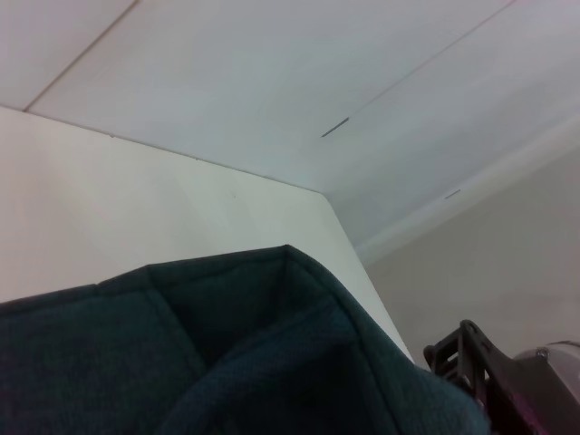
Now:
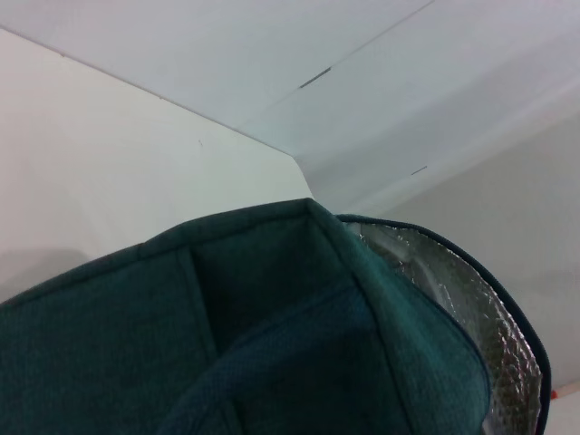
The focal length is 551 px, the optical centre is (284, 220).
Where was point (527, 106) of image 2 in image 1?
[553, 129]
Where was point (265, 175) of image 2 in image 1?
[294, 214]
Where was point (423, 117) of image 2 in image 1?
[446, 149]
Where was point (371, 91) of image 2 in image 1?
[389, 132]
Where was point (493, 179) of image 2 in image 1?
[528, 199]
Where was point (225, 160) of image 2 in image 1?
[256, 206]
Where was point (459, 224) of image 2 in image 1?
[495, 244]
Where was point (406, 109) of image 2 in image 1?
[427, 144]
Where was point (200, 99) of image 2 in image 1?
[232, 154]
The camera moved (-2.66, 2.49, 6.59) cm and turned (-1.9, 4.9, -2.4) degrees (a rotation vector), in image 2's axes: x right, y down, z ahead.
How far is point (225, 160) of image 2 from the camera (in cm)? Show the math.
Same point in image 1: (256, 206)
Lens distortion: small
Without the rotation = (256, 206) rotated by (1.9, -4.9, 2.4) degrees = (209, 185)
Shift in y = 185 - 160 = 25 px
Pixels from centre = 185 - 220 = -35 px
Depth = (focal length * move down - pixels from centre * move ahead) / shift = (551 * 2.49 - (-35) * 6.59) / 25 = (1371.99 - (-230.65)) / 25 = 1602.64 / 25 = 64.1 cm
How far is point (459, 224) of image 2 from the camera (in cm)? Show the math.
Same point in image 1: (495, 244)
Lens distortion: small
Without the rotation = (495, 244) rotated by (1.9, -4.9, 2.4) degrees = (442, 233)
Shift in x = 442 - 459 = -17 px
Pixels from centre = 442 - 284 = 158 px
Depth = (focal length * move right - pixels from centre * move ahead) / shift = (551 * (-2.66) - 158 * 6.59) / (-17) = (-1465.66 - 1041.22) / (-17) = -2506.88 / (-17) = 147.5 cm
